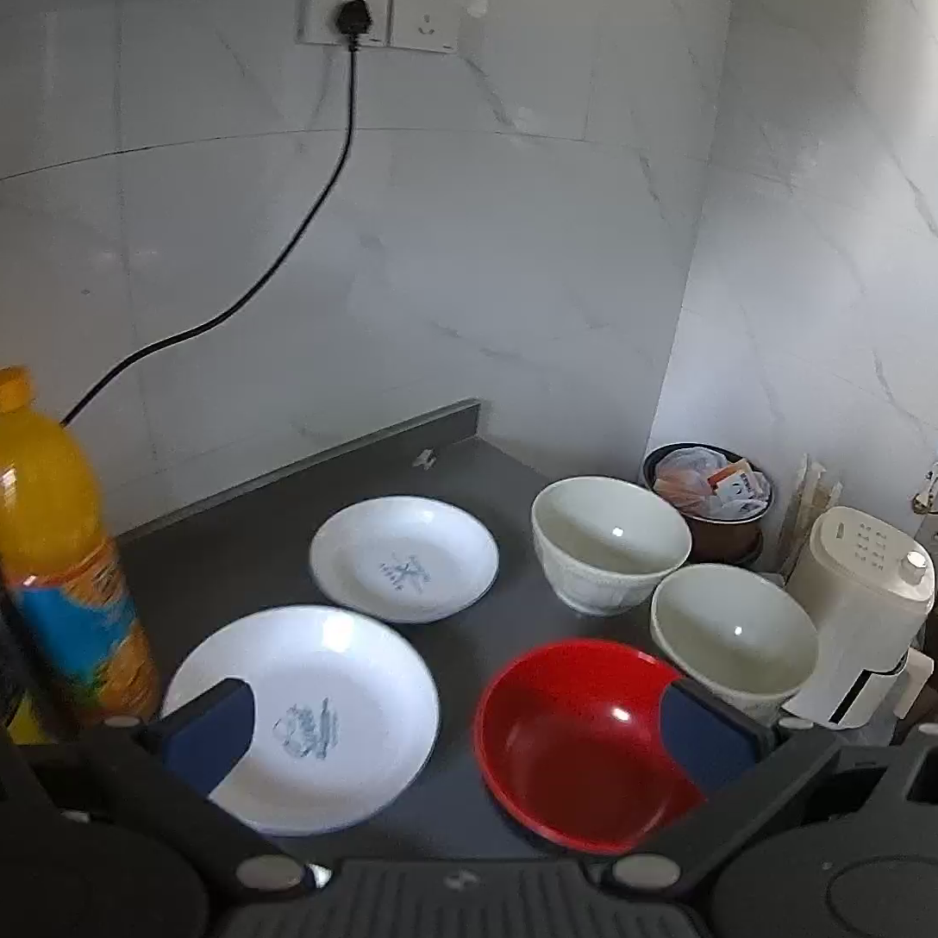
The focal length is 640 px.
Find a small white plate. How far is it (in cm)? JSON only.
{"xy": [386, 558], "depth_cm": 63.8}
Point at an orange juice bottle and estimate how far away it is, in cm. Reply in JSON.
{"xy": [36, 496], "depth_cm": 31.6}
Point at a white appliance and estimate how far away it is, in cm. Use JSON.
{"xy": [865, 581], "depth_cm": 68.9}
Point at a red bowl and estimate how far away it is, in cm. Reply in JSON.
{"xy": [568, 741], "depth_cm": 45.7}
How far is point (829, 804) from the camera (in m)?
0.079
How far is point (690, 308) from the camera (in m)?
1.137
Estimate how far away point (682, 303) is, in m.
1.147
